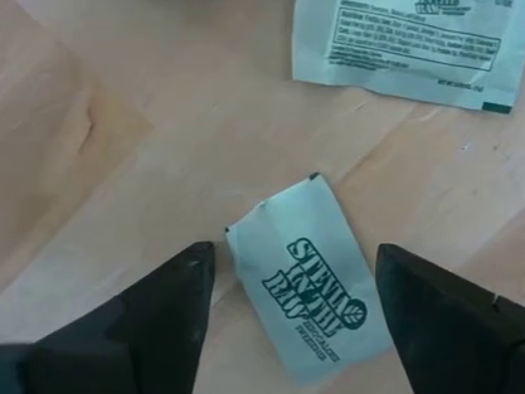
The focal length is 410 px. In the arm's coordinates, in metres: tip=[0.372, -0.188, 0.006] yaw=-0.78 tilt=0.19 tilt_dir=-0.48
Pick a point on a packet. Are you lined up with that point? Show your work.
Packet: at (414, 28)
Spot straight below the gripper: (294, 259)
Offset right in the picture ≈ 0.025 m
Offset up in the picture ≈ 0.059 m
Picture right, in the arm's axes = (cos(yaw), sin(yaw)) = (cos(-0.78), sin(-0.78)) = (0.711, -0.703)
Picture up, in the arm's axes = (-sin(yaw), cos(yaw)) = (0.703, 0.711)
Move = offset right · picture right + offset up · picture up = 0.025 · (0.711, -0.703) + 0.059 · (0.703, 0.711) = (0.059, 0.024) m
New position = tip + move = (0.372, -0.188) + (0.059, 0.024) = (0.431, -0.164) m
Length of the move = √(0.059² + 0.024²) = 0.064 m
Lined up (within 0.02 m)? 0.064 ≥ 0.02, so no
